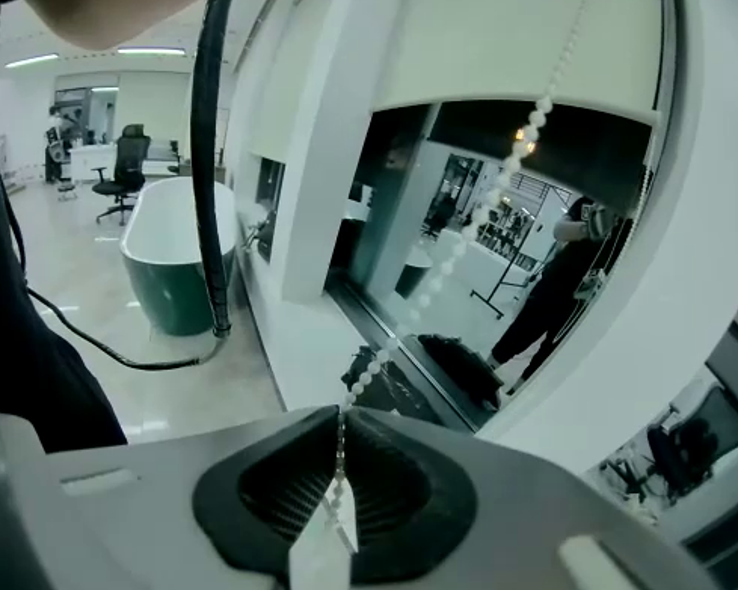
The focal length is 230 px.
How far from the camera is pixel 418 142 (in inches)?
32.19

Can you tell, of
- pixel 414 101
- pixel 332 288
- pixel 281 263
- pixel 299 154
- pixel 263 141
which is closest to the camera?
pixel 414 101

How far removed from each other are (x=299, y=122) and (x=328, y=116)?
5.38 inches

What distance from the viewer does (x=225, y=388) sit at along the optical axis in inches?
33.47

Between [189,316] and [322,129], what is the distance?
1.01 m

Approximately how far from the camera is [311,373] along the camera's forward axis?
665mm

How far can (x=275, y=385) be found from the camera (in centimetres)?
95.7

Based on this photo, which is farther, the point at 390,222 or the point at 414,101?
the point at 390,222

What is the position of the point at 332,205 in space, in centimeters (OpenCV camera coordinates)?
(-12.5, -31.7, 77.0)

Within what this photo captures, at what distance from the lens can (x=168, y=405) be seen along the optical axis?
67.2 cm

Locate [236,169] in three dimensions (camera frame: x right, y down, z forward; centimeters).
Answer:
(-123.6, -120.6, 179.2)

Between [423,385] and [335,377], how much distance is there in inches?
10.77

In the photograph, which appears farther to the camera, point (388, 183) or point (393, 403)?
point (388, 183)

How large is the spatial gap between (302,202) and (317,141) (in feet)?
0.66

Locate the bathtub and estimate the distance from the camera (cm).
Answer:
[175, 296], 80.4 cm

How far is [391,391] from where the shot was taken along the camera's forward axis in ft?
1.76

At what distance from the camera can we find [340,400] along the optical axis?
0.60m

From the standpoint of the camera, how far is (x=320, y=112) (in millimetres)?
563
